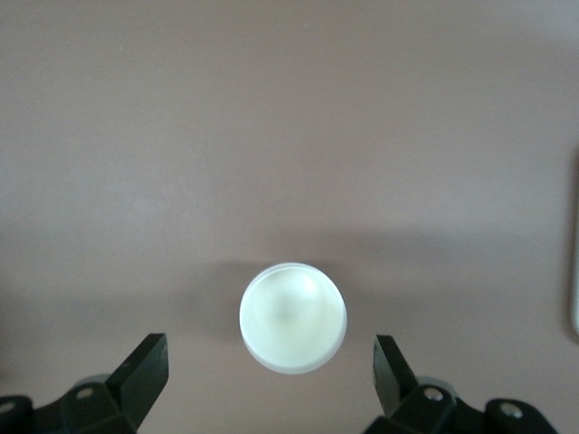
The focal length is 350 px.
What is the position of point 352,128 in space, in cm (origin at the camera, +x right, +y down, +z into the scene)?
(5.9, -9.0, 34.3)

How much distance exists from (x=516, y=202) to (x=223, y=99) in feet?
1.020

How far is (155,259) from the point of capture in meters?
0.325

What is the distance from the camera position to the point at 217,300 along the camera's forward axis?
12.99 inches

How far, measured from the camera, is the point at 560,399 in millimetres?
359

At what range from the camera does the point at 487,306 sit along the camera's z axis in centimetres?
35.3

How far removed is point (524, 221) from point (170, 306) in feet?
1.190

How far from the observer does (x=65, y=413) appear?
0.096 metres

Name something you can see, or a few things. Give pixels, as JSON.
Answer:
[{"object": "cup", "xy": [292, 316]}]

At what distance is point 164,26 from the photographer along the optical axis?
12.90 inches

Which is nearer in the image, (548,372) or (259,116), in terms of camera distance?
(259,116)

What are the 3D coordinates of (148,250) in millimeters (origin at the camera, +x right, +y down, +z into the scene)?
(-133, 28, 325)

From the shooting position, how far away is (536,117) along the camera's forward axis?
0.360 meters

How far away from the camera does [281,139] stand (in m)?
0.336

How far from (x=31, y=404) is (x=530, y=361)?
0.420m

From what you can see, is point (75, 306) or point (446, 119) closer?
point (75, 306)

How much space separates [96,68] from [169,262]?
192 millimetres
